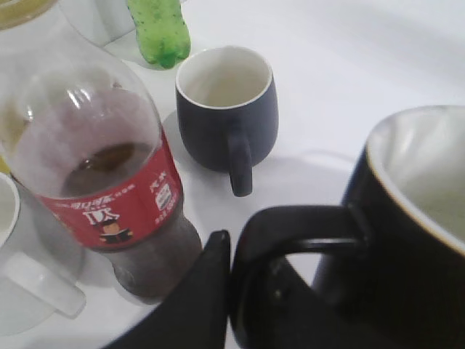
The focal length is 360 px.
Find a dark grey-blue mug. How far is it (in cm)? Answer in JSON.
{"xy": [229, 109], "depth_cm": 25.7}
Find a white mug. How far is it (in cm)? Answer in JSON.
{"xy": [29, 276], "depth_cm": 20.8}
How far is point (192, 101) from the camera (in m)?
0.265
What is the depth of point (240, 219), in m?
0.301
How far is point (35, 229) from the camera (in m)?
0.225
